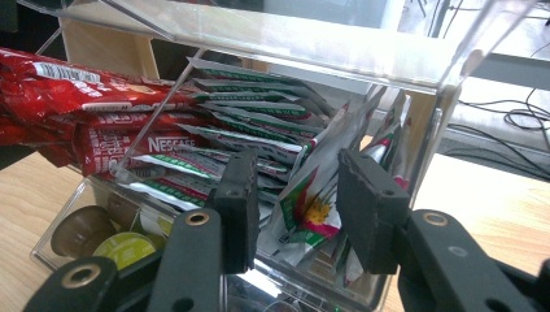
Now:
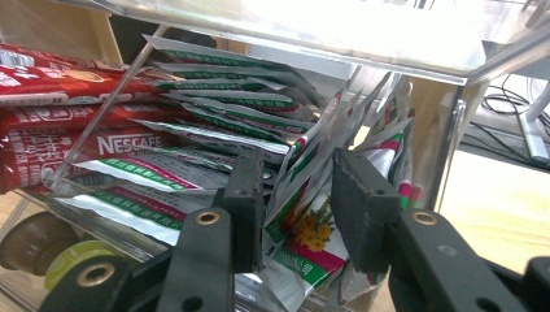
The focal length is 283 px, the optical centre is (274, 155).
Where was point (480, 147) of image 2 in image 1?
[503, 163]
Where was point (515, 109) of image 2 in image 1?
[541, 125]
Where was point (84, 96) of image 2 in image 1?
[142, 105]
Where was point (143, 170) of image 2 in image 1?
[184, 164]
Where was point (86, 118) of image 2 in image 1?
[142, 122]
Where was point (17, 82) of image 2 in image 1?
[99, 94]
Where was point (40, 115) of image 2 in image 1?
[113, 118]
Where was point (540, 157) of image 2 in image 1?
out of view
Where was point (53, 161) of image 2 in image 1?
[117, 155]
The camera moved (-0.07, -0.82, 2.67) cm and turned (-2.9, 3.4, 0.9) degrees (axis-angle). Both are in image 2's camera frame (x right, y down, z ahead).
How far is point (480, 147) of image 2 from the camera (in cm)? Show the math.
Match in image 1: (503, 163)
Lens distortion: small
With the camera's turn undone = (503, 163) rotated by (2.9, -3.4, -0.9) degrees = (476, 145)
Disparity in x = 476 − 480 = -4 px, too small to triangulate
Depth ≈ 151.9 cm
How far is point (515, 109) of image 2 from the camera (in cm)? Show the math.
Match in image 1: (541, 125)
Lens distortion: small
With the camera's turn undone = (541, 125) rotated by (2.9, -3.4, -0.9) degrees = (512, 108)
Disparity in x = 512 − 515 = -3 px, too small to triangulate
Depth ≈ 174.7 cm
